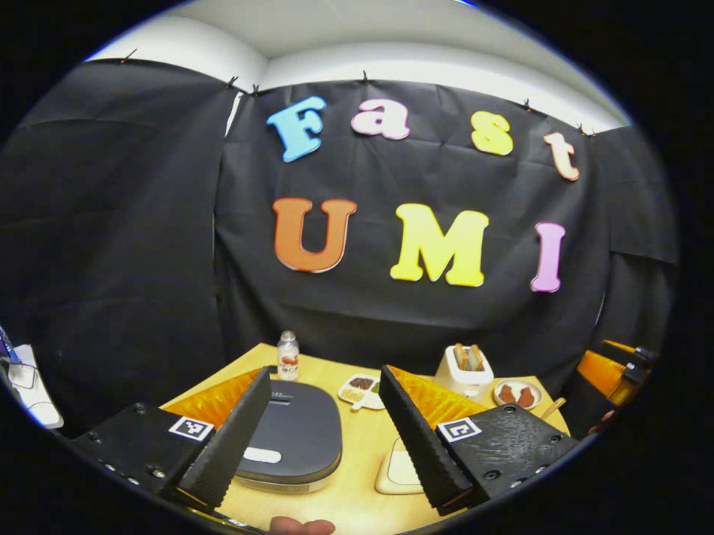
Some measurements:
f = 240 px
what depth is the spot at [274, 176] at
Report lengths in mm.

The camera is 858 mm from the spot at [274, 176].

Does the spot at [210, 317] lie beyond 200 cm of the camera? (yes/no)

no

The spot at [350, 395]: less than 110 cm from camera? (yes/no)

yes

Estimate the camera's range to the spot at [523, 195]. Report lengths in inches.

Estimated at 27.9 in.

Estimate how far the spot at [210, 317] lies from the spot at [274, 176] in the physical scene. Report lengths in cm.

My estimate is 73.4 cm.

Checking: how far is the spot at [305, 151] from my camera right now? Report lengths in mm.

Maybe 833 mm.

